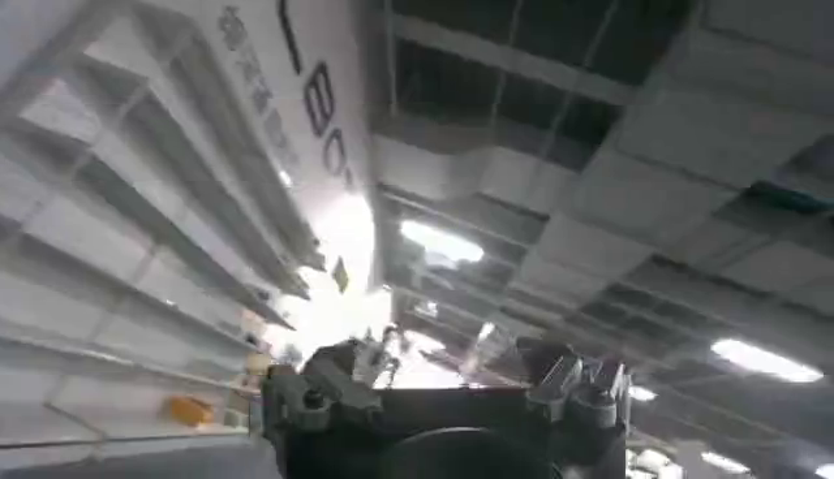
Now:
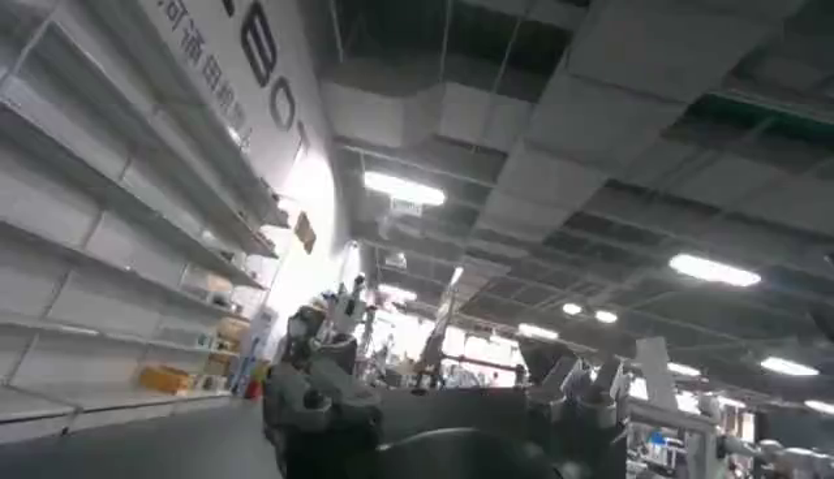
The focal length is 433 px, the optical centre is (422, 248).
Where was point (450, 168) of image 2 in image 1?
[489, 226]
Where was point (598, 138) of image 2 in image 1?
[643, 214]
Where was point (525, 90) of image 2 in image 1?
[571, 160]
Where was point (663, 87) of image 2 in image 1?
[715, 171]
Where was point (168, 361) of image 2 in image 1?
[194, 393]
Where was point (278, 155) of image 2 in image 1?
[323, 200]
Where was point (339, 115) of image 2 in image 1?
[385, 165]
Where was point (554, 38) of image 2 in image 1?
[604, 113]
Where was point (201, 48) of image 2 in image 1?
[267, 103]
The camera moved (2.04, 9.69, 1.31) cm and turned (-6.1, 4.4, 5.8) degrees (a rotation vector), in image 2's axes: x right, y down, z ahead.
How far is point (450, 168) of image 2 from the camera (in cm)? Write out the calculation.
In image 1: (489, 226)
Lens distortion: small
With the camera's turn undone = (489, 226) rotated by (6.1, -4.4, -5.8) degrees = (451, 175)
Parallax in y = 175 − 168 = 7 px, too small to triangulate
Depth ≈ 614.1 cm
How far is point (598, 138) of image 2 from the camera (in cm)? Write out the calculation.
In image 1: (643, 214)
Lens distortion: small
With the camera's turn undone = (643, 214) rotated by (6.1, -4.4, -5.8) degrees = (599, 149)
Parallax in y = 149 − 138 = 11 px
Pixels from centre = 149 − 248 = -99 px
Depth = (focal length × move down − pixels from centre × move ahead) / parallax = (433 × 9.69 − (-99) × 1.31) / 11 = (4195.77 − (-129.69)) / 11 = 4325.46 / 11 = 393.2 cm
